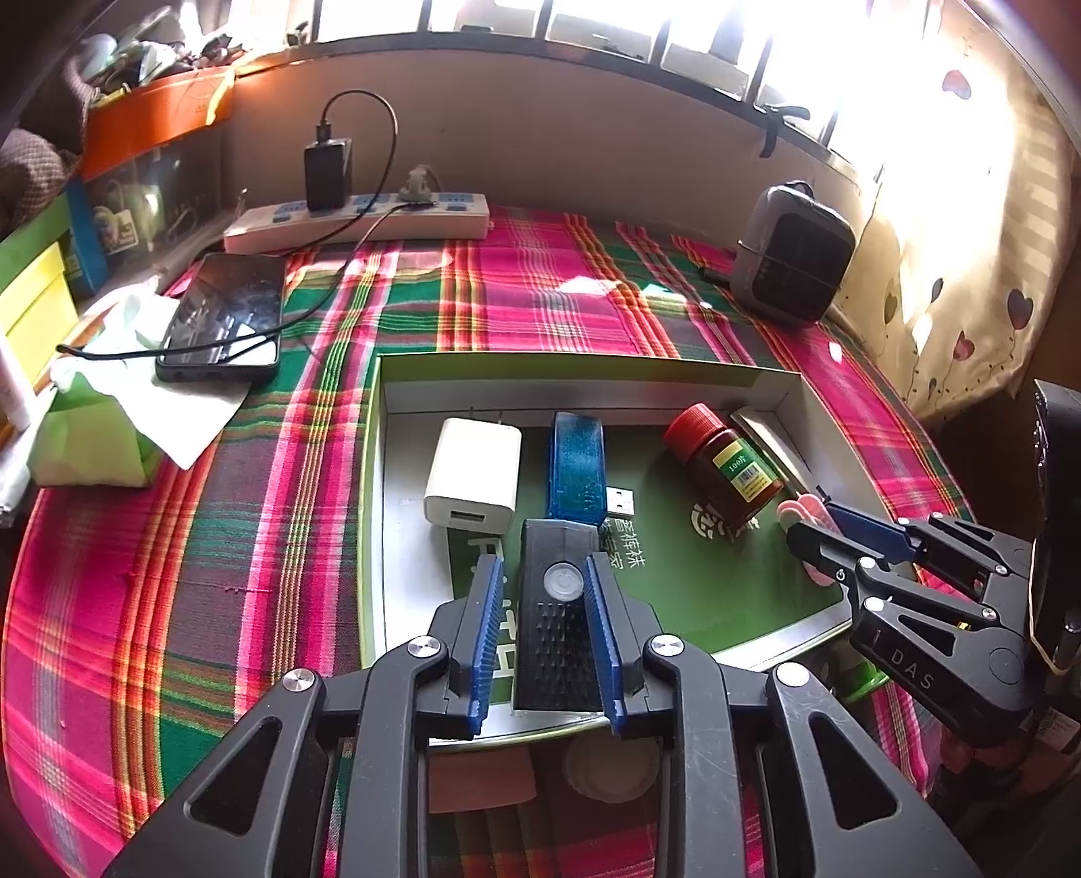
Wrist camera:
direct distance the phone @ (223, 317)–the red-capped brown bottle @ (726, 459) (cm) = 28.4
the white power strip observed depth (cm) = 30.6
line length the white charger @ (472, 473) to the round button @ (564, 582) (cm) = 5.1
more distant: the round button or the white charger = white charger
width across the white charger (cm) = 3.2
